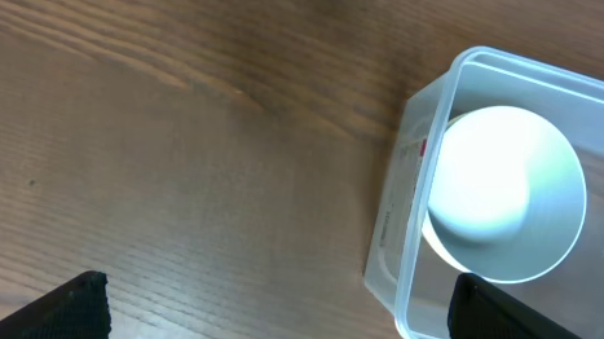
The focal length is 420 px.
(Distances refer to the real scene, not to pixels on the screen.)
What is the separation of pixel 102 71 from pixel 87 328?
27.3cm

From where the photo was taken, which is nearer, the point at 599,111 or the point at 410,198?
the point at 410,198

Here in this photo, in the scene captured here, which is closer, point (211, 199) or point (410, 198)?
point (410, 198)

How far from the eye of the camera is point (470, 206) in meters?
0.338

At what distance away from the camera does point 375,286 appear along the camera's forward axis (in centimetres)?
33.0

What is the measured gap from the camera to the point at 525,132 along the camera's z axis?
31.1 centimetres

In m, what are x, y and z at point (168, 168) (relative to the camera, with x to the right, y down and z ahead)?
(-0.103, -0.001, 0.319)

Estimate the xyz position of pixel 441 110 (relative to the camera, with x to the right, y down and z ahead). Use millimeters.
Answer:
(81, -35, 250)

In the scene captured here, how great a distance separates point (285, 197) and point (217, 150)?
0.064m

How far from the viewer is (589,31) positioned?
38.7 centimetres

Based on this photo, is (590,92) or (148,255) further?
(148,255)

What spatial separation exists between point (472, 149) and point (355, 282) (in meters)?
0.140

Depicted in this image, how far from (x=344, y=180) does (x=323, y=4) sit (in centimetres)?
14.7

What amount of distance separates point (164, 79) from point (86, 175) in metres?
0.095

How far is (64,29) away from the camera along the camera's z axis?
0.309 metres

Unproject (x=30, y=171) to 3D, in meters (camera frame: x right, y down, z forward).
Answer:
(-0.204, 0.002, 0.301)

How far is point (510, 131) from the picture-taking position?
1.038 feet

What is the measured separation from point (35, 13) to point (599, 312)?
522 millimetres

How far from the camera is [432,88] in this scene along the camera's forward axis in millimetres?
280

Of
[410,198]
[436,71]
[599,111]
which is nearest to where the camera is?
[410,198]

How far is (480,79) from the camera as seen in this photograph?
0.286 metres

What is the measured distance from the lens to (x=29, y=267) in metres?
0.299

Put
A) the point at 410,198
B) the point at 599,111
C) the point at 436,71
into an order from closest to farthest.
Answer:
the point at 410,198
the point at 599,111
the point at 436,71
